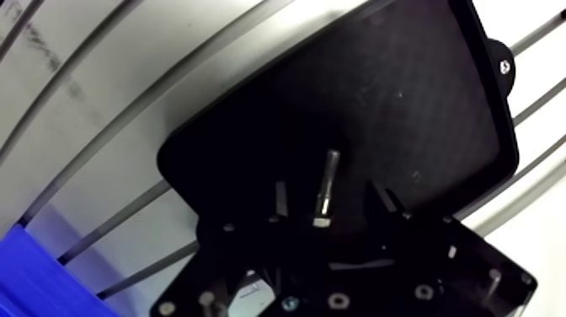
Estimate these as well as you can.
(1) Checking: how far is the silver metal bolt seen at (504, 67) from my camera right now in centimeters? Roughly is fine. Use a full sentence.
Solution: Relative to the camera, the silver metal bolt seen at (504, 67) sits at a depth of 16cm.
